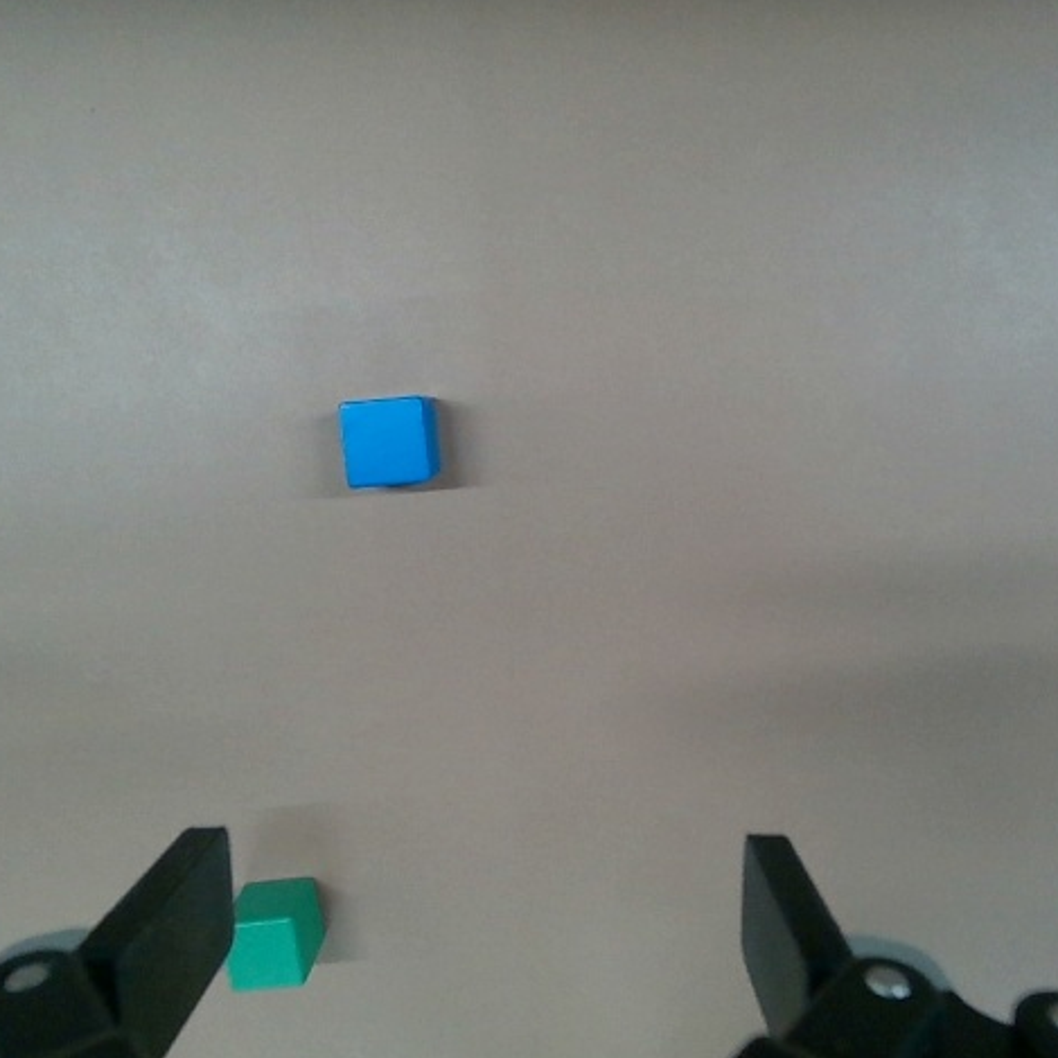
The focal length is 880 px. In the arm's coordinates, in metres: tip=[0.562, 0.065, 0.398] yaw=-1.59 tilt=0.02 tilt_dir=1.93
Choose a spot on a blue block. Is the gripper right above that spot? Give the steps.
Blue block: at (391, 434)
Spot straight below the gripper: (543, 554)
Error right in the picture: about -0.086 m
Error up in the picture: about 0.078 m
Picture right, in the arm's axes = (cos(yaw), sin(yaw)) = (cos(-1.59), sin(-1.59)) = (-0.019, -1.000)
Picture up, in the arm's axes = (-sin(yaw), cos(yaw)) = (1.000, -0.019)
Move = error right * picture right + error up * picture up = -0.086 * (-0.019, -1.000) + 0.078 * (1.000, -0.019) = (0.080, 0.085) m
New position = tip + move = (0.562, 0.065) + (0.080, 0.085) = (0.642, 0.150) m
Distance to move = sqrt(0.080^2 + 0.085^2) = 0.117 m
Lined up (within 0.02 m)? 0.117 >= 0.02, so no
